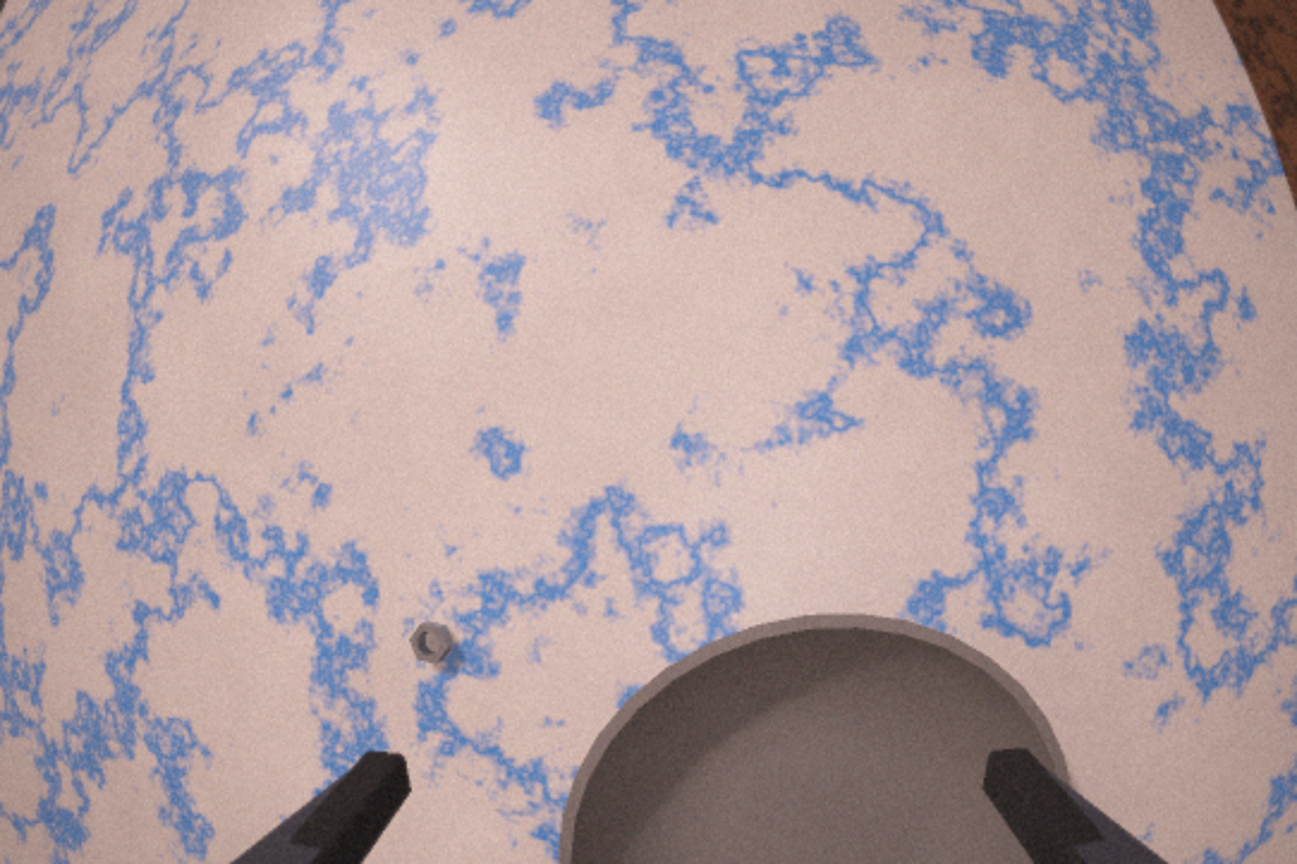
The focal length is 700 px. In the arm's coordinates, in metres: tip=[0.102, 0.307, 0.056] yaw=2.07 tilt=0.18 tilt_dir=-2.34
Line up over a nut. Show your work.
Nut: at (424, 649)
Spot straight below the gripper: (710, 686)
Error right in the image: about -0.075 m
Error up in the image: about 0.004 m
Image right, in the arm's axes = (cos(yaw), sin(yaw)) = (cos(2.07), sin(2.07)) = (-0.479, 0.878)
Image up, in the arm's axes = (-sin(yaw), cos(yaw)) = (-0.878, -0.479)
Move = error right * image right + error up * image up = -0.075 * (-0.479, 0.878) + 0.004 * (-0.878, -0.479) = (0.032, -0.068) m
Goal = tip + move = (0.102, 0.307) + (0.032, -0.068) = (0.134, 0.239) m
Distance to move = sqrt(0.032^2 + (-0.068)^2) = 0.075 m
Lined up before moving (within 0.02 m)? 0.075 >= 0.02, so no
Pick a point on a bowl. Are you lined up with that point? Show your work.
Bowl: at (807, 841)
Spot straight below the gripper: (710, 686)
Error right in the image: about 0.025 m
Error up in the image: about -0.044 m
Image right, in the arm's axes = (cos(yaw), sin(yaw)) = (cos(2.07), sin(2.07)) = (-0.479, 0.878)
Image up, in the arm's axes = (-sin(yaw), cos(yaw)) = (-0.878, -0.479)
Move = error right * image right + error up * image up = 0.025 * (-0.479, 0.878) + (-0.044) * (-0.878, -0.479) = (0.027, 0.043) m
Goal = tip + move = (0.102, 0.307) + (0.027, 0.043) = (0.129, 0.350) m
Distance to move = sqrt(0.027^2 + 0.043^2) = 0.051 m
Lined up (within 0.02 m)? 0.051 >= 0.02, so no
